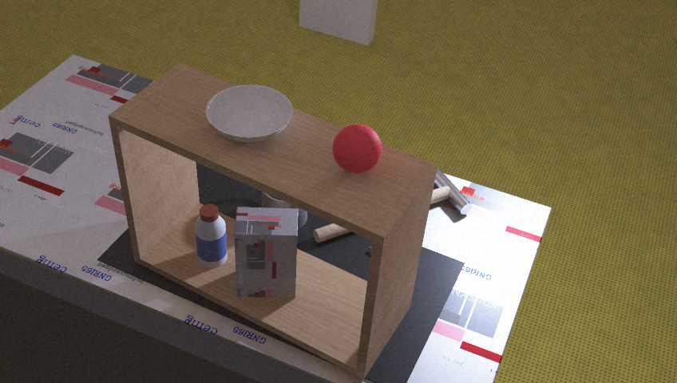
**Question:** So how far away from us is pixel (180, 356) in this picture? Use meters.
**Answer:** 0.599

**Question:** Along the viewing direction, how far away is the bowl at (249, 112)? Use meters.
**Answer:** 1.131

**Question:** In terms of distance to the camera, which is greater: the ball at (357, 148) or pixel (223, 208)?
**Answer:** pixel (223, 208)

**Question:** Distance of the bottle at (211, 237) from the lens? Use meters.
**Answer:** 1.257

